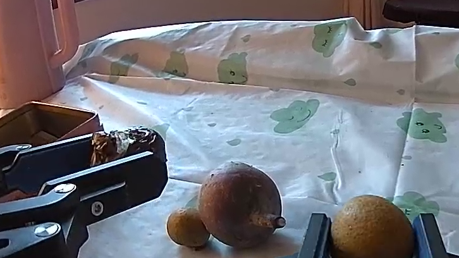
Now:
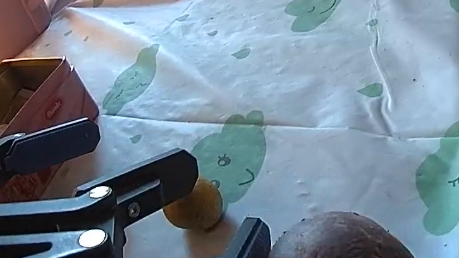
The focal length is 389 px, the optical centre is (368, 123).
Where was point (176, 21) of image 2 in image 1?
[182, 110]
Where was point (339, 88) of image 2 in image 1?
[305, 173]
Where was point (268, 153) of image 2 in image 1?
hidden
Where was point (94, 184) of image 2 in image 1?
moved
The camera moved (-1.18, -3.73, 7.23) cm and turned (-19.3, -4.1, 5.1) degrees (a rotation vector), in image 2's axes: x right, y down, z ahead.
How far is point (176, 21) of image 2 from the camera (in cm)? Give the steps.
In image 1: (182, 110)
Lens distortion: too large to triangulate
Estimated depth ~ 29.7 cm
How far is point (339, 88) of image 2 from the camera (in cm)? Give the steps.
In image 1: (305, 173)
Lens distortion: small
Corrected for the turn = (305, 173) rotated by (19.3, 4.1, -5.1) degrees = (332, 45)
Parallax in y = 45 - 88 = -43 px
Pixels from centre = 45 - 123 = -78 px
Depth = (focal length * move down - pixels from centre * move ahead) / parallax = (389 * (-3.73) - (-78) * 7.23) / (-43) = (-1450.97 - (-563.94)) / (-43) = -887.03 / (-43) = 20.6 cm
